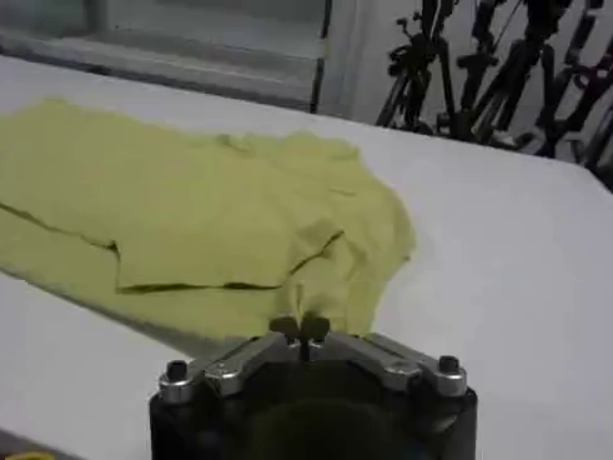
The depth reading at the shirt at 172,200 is 38.7 centimetres.
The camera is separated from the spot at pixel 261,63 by 132.4 centimetres.
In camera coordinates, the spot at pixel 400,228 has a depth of 39.2 centimetres.
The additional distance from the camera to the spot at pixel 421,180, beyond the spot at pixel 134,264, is 21.2 centimetres.
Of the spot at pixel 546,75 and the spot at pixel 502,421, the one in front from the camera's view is the spot at pixel 502,421.
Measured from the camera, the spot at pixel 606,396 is 25.5 centimetres away.
